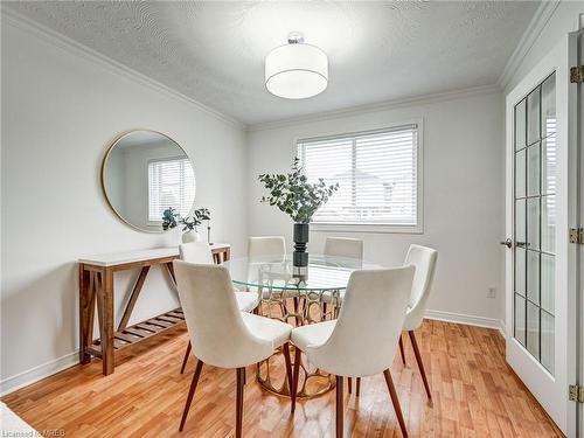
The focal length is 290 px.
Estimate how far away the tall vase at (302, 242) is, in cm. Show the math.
Edge pixels: (301, 222), (300, 267)
Real span ≈ 36.1 cm
Apparent span = sqrt((301 - 300)^2 + (267 - 222)^2) = 45 px
Distance = focal length * real span / apparent span = 290 * 36.1 / 45 = 232.6 cm
